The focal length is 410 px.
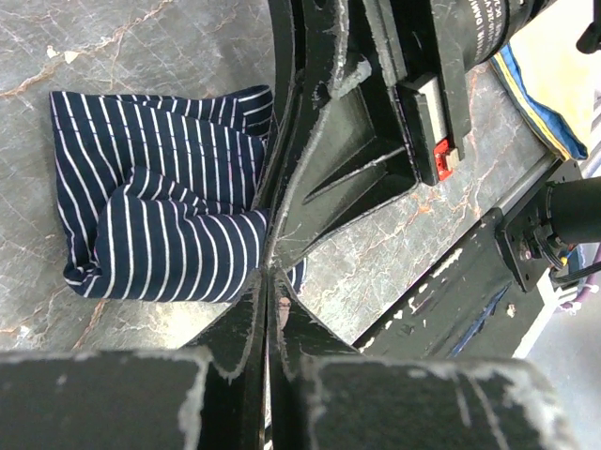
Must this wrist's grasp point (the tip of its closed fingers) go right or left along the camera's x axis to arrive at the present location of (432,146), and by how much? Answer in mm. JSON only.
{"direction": "right", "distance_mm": 66}

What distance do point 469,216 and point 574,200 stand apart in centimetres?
11.7

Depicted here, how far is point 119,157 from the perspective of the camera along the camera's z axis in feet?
0.56

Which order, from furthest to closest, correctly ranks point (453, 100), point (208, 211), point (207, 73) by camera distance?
point (207, 73)
point (208, 211)
point (453, 100)

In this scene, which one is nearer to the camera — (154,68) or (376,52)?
(376,52)

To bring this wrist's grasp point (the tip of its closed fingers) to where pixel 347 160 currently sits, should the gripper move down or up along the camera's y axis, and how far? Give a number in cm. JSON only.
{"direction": "up", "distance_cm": 4.7}

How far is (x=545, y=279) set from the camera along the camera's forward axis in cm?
41.4

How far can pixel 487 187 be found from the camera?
37.9cm

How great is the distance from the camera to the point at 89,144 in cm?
16.4

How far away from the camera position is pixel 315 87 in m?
0.15

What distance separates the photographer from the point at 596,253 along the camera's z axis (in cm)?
49.5

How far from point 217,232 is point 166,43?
0.11 m

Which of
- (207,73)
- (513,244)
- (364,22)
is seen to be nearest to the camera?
(364,22)

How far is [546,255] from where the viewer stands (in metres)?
0.40

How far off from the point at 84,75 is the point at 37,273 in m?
0.09

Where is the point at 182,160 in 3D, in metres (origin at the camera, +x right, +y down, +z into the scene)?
(-0.055, -0.030, 0.187)

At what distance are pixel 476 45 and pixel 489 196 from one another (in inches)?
9.51

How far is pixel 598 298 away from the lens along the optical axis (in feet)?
1.64

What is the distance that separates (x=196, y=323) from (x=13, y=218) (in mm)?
93

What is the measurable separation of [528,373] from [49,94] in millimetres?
193

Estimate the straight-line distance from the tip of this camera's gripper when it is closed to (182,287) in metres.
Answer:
0.04

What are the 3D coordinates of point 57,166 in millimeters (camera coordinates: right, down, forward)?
(-101, -24, 161)

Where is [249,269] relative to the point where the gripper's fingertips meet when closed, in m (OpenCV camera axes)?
(-0.009, -0.001, 0.019)

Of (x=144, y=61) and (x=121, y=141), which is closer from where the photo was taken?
(x=121, y=141)

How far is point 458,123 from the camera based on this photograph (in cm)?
16.7

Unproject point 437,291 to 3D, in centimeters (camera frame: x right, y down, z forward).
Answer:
(10.3, 5.1, 31.7)

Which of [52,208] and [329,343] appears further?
[52,208]
